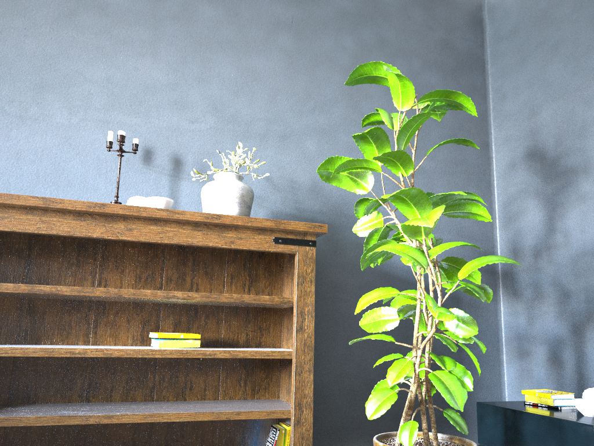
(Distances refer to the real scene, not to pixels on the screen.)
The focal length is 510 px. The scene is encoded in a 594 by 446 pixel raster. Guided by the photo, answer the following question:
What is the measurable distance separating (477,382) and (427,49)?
2058mm

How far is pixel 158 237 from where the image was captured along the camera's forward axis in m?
2.10

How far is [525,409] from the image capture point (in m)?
2.23

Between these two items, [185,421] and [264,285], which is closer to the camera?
[185,421]

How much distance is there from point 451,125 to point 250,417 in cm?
214

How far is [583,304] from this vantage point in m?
2.56

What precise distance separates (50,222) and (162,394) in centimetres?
93

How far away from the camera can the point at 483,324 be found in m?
3.04

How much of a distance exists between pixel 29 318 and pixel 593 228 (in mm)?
2670

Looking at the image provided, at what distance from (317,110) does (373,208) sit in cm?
84

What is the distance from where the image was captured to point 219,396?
2.43 metres

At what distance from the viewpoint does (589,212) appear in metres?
2.57

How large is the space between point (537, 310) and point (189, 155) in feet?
6.74

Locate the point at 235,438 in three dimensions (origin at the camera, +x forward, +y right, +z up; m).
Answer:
(2.42, -0.29, -0.98)

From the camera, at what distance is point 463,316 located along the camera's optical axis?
187cm

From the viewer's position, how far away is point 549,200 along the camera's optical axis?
2.82 metres

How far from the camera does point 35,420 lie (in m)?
1.87

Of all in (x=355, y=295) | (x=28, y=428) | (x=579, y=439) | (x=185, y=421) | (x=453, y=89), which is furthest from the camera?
(x=453, y=89)

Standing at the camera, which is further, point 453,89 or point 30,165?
point 453,89

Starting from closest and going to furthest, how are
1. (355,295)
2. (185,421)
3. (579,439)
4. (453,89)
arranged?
1. (579,439)
2. (185,421)
3. (355,295)
4. (453,89)

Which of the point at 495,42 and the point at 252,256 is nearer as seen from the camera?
the point at 252,256

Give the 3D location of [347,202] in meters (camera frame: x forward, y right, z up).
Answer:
(2.89, 0.28, 0.16)

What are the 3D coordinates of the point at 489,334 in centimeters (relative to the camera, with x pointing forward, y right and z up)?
(304, 114, -61)
